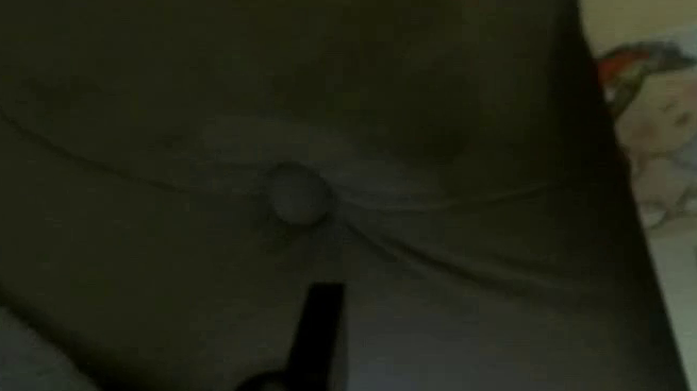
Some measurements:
Which has the larger distance to the camera, the surface at (687, 109) or the surface at (483, 279)?
=> The surface at (483, 279)
Work out how far the surface at (687, 109) is from the surface at (109, 225). No need to be exact.
=> 19 cm
What's the as-the-crow-flies distance from the surface at (108, 46) to the surface at (0, 164)? No need to be exact.
=> 6 cm
The surface at (634, 141) from the surface at (483, 279), distance? No need to be exact.
=> 10 cm
